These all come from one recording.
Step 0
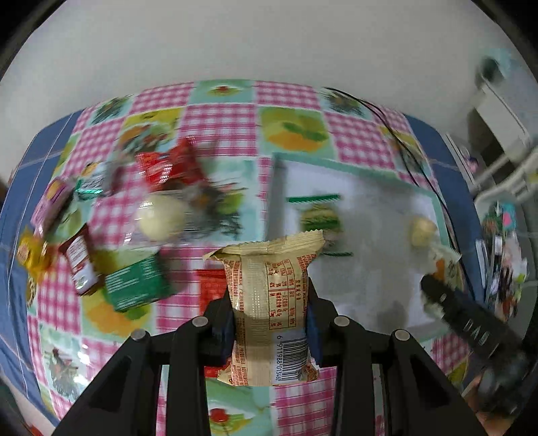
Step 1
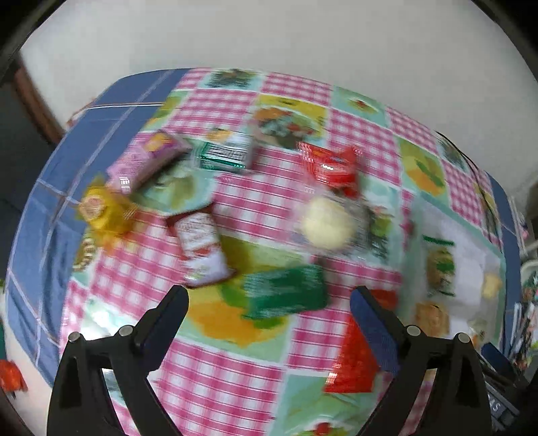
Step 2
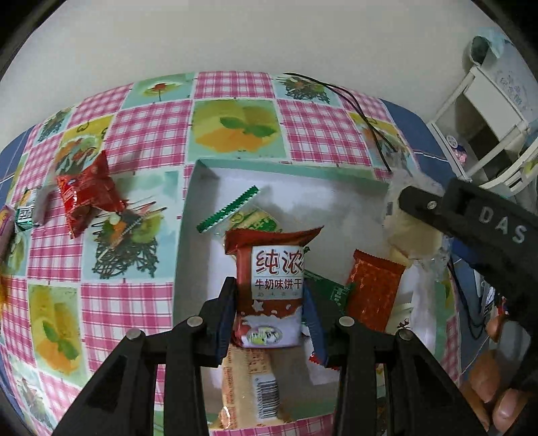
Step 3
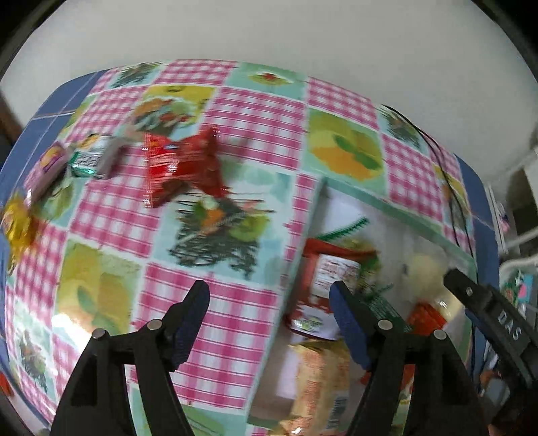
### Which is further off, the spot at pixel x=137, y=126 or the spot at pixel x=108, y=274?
the spot at pixel x=137, y=126

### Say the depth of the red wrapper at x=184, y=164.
0.155 m

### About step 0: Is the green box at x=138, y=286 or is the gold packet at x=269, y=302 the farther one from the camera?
the green box

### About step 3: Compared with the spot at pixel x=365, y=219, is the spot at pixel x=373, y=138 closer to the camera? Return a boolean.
false

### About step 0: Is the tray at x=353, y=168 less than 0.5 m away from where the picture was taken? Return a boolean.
true

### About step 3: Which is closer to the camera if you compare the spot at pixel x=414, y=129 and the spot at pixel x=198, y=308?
the spot at pixel x=198, y=308

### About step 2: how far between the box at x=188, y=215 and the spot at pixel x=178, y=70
0.297 m

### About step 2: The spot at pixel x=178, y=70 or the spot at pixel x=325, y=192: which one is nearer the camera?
the spot at pixel x=325, y=192

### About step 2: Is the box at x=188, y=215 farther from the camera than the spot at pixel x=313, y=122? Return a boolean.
false

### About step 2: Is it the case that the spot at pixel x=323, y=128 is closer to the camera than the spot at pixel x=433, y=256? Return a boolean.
false

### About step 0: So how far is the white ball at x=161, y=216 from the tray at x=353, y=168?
0.246 m

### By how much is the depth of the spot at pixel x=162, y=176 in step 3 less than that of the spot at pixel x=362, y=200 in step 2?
0.075 m

